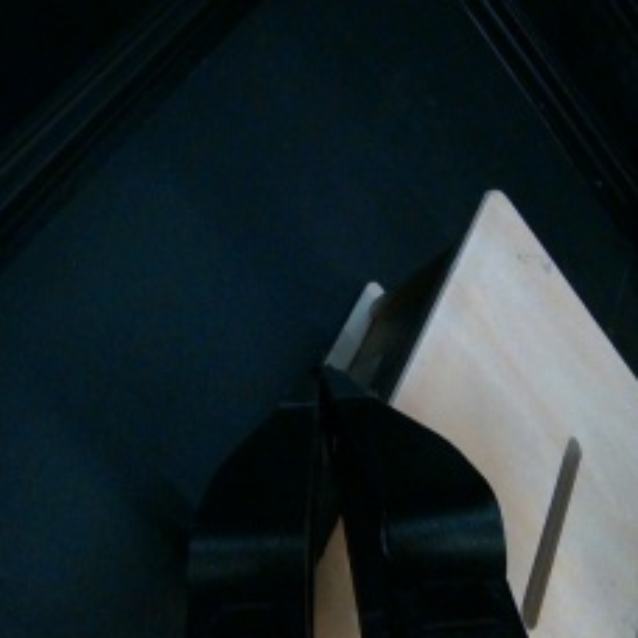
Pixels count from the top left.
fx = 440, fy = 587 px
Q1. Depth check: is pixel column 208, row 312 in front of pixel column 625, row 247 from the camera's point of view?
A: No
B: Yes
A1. B: Yes

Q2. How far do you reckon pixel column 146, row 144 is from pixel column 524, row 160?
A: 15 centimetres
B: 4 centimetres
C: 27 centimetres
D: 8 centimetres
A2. C: 27 centimetres

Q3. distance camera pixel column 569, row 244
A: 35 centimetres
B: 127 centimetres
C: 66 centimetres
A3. A: 35 centimetres

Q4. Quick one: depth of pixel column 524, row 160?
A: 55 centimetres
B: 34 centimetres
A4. B: 34 centimetres

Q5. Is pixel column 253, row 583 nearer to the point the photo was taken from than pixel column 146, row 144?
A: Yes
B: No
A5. A: Yes

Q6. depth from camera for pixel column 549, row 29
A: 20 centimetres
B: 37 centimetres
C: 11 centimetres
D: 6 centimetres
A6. B: 37 centimetres

